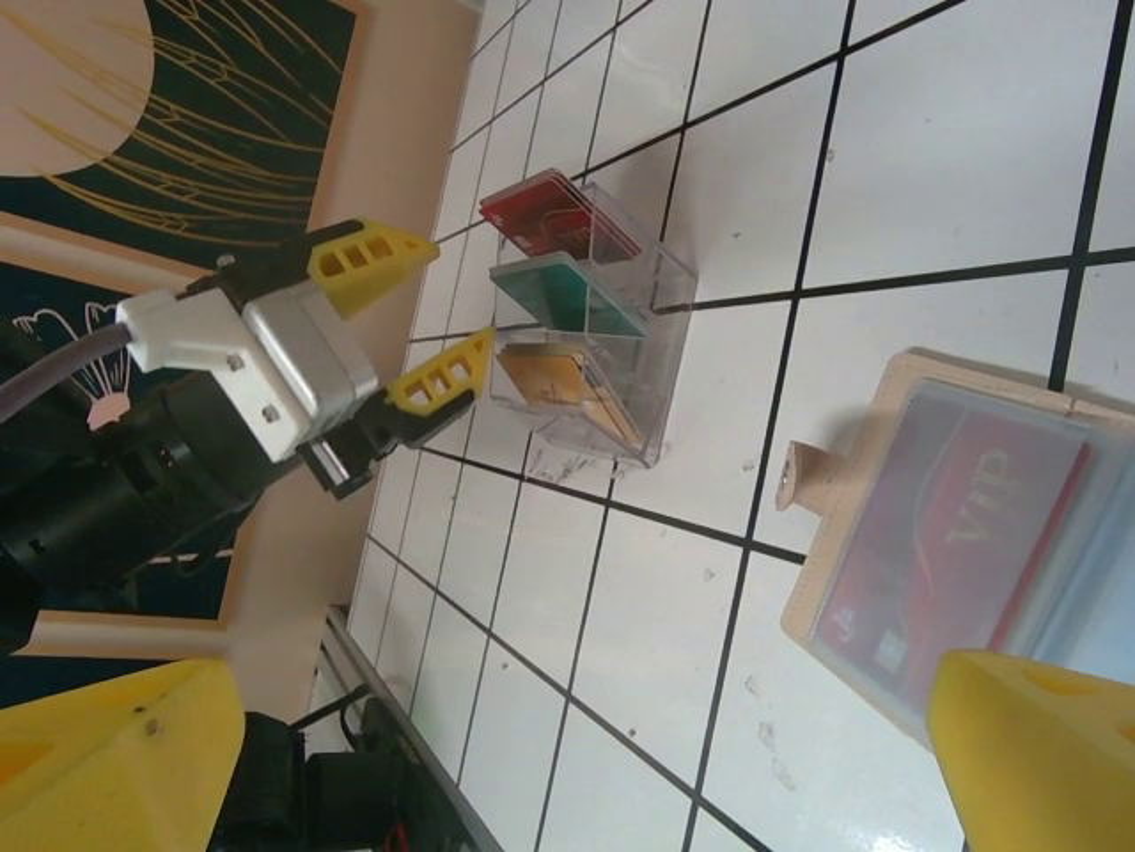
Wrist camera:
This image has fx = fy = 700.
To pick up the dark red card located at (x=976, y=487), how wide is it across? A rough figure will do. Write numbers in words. fifty-one millimetres
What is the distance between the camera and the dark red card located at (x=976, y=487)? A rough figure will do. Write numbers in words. one hundred ninety-four millimetres
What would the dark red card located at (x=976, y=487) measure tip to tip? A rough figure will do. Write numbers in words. eighty-six millimetres
